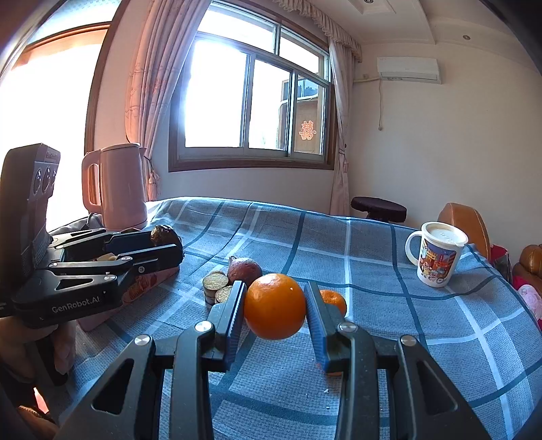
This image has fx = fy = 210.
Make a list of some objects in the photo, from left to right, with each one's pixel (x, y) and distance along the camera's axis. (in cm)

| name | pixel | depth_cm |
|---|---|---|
| pink electric kettle | [120, 200] | 41.9 |
| cut root vegetable piece | [222, 295] | 22.5 |
| pink curtain | [342, 60] | 166.6 |
| dark brown round stool | [378, 209] | 179.6 |
| white printed mug | [442, 245] | 25.5 |

